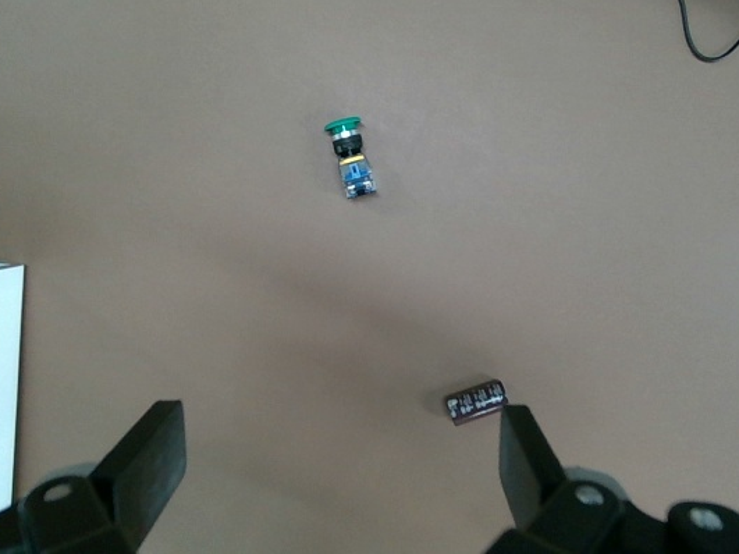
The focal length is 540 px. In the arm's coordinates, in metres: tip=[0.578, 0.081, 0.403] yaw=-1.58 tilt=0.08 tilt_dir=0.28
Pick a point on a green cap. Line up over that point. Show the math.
Green cap: at (347, 123)
Going straight down, the gripper lands at: (379, 264)
Error right in the image ≈ -0.029 m
Error up in the image ≈ 0.145 m
Image right, in the arm's axes = (cos(yaw), sin(yaw)) = (cos(-1.58), sin(-1.58)) = (-0.009, -1.000)
Image up, in the arm's axes = (-sin(yaw), cos(yaw)) = (1.000, -0.009)
Move = error right × image right + error up × image up = -0.029 × (-0.009, -1.000) + 0.145 × (1.000, -0.009) = (0.145, 0.028) m
New position = tip + move = (0.578, 0.081) + (0.145, 0.028) = (0.723, 0.109) m
Distance to move = √(0.145² + 0.028²) = 0.148 m
Already lined up (within 0.02 m)? 0.148 ≥ 0.02, so no
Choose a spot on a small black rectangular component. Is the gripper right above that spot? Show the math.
Small black rectangular component: at (483, 400)
Going straight down, the gripper lands at: (379, 264)
Error right in the image ≈ 0.106 m
Error up in the image ≈ -0.138 m
Image right, in the arm's axes = (cos(yaw), sin(yaw)) = (cos(-1.58), sin(-1.58)) = (-0.009, -1.000)
Image up, in the arm's axes = (-sin(yaw), cos(yaw)) = (1.000, -0.009)
Move = error right × image right + error up × image up = 0.106 × (-0.009, -1.000) + (-0.138) × (1.000, -0.009) = (-0.139, -0.105) m
New position = tip + move = (0.578, 0.081) + (-0.139, -0.105) = (0.439, -0.024) m
Distance to move = √((-0.139)² + (-0.105)²) = 0.174 m
Lined up (within 0.02 m)? 0.174 ≥ 0.02, so no
